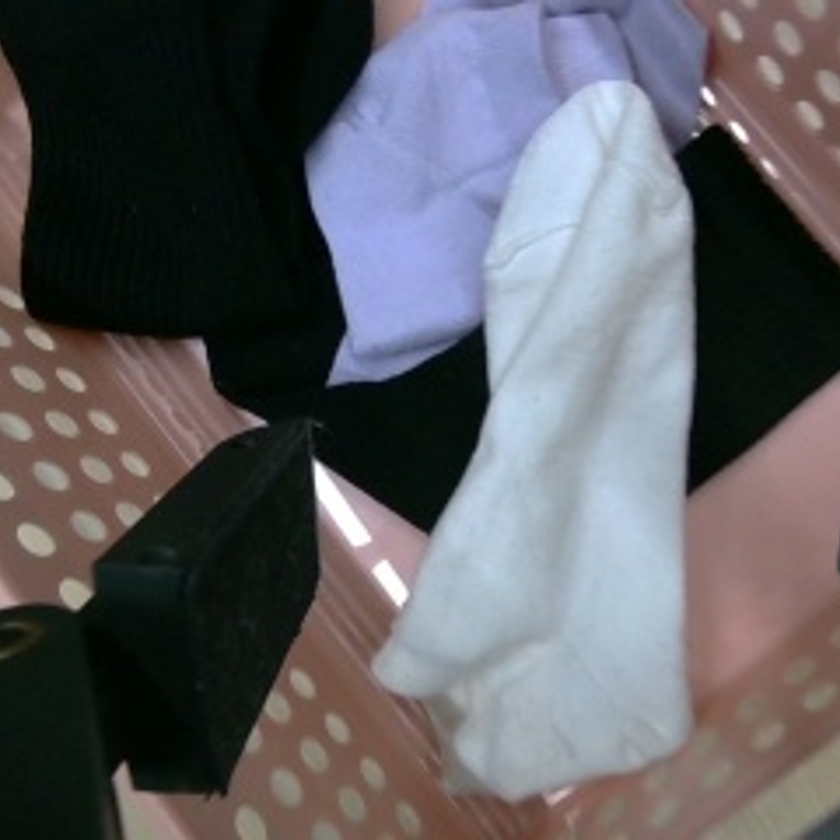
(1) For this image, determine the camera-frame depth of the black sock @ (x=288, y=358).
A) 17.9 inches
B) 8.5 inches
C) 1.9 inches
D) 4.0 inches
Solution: B
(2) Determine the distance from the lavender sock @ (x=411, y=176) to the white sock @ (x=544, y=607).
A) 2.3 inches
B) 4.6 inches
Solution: B
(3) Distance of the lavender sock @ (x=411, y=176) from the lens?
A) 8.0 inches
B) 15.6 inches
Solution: A
